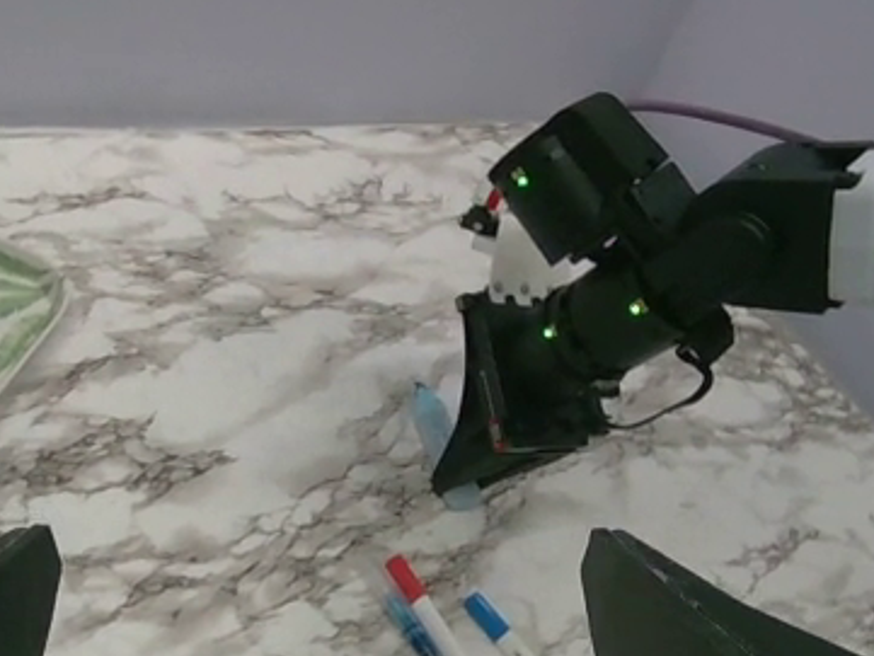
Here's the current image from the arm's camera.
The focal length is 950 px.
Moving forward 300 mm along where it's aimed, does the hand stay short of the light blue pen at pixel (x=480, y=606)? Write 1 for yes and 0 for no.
0

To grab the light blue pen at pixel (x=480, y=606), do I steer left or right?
right

